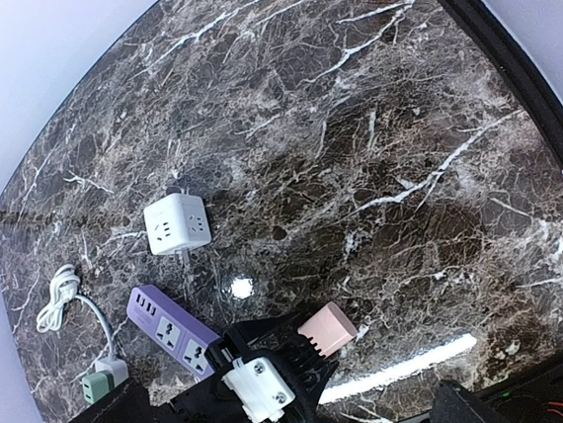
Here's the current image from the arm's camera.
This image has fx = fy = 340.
To come at the white cube socket from its side facing the gripper, should you approach it from its right or left, in the camera's view?
Options: right | left

right

Tap the pink plug on its side farthest from the purple power strip. Does it scoot right or left as the camera sees it?
Options: left | right

left

Seen from the camera, would moving leftward make the gripper's sideways miss of the purple power strip worse?
Options: yes | no

no

If the column index for the pink plug were accidentally copied from the white cube socket, would it be too large or too small, with columns numbered left to right?
Options: too small | too large

too small

